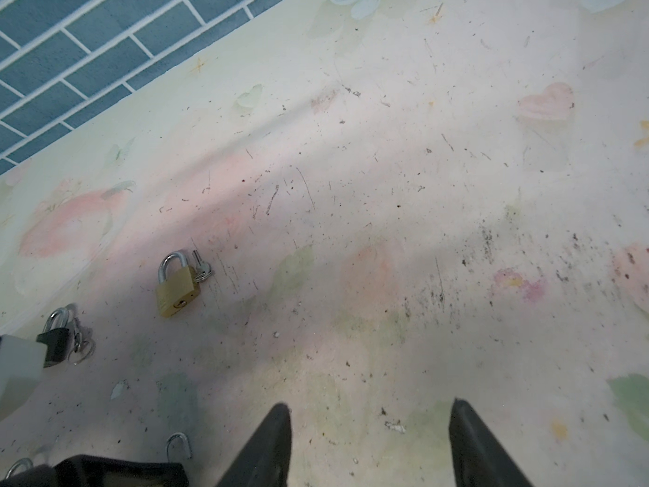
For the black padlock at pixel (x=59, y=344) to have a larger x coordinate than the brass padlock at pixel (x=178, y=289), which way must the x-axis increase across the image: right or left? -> left
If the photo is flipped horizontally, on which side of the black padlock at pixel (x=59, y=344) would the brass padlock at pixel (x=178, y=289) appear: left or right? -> left
